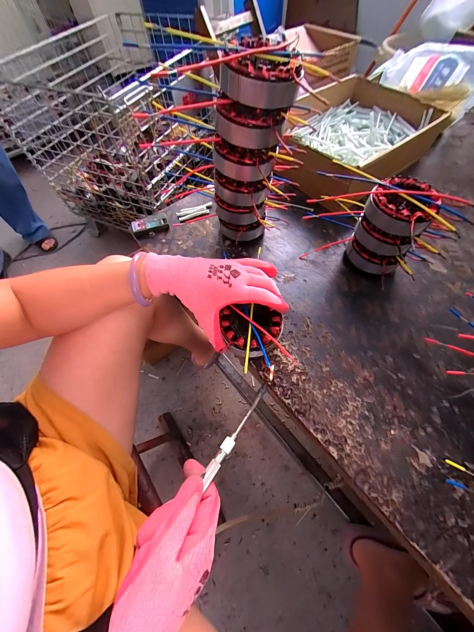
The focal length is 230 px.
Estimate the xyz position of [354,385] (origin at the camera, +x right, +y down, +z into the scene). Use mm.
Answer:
(156, 92, 306)

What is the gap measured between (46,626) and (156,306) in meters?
0.358

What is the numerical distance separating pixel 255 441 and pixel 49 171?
140.6cm

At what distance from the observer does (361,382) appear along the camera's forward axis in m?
0.308

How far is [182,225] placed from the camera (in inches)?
17.34

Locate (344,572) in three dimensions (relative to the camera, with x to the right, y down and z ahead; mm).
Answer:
(283, 677, 608)

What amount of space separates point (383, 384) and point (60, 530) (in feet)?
1.347

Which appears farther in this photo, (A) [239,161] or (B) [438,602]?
(B) [438,602]

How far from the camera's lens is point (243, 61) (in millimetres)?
220

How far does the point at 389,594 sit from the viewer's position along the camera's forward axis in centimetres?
40.7

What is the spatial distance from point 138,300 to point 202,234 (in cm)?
20.8

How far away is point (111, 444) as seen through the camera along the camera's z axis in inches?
13.88

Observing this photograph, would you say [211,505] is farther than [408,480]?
No

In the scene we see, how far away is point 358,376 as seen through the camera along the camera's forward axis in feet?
1.022

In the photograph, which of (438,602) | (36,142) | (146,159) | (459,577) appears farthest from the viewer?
(146,159)

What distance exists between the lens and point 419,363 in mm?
319

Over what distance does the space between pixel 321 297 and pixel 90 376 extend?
1.214 feet

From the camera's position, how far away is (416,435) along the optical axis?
0.276 metres

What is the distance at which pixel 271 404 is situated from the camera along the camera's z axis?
32.14 inches

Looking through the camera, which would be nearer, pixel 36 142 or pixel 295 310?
pixel 295 310

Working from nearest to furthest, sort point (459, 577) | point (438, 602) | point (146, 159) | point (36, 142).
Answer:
point (459, 577) → point (438, 602) → point (36, 142) → point (146, 159)

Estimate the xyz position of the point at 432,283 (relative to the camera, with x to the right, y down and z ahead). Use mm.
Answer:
(320, -53, 378)

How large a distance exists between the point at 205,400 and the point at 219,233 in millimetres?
618
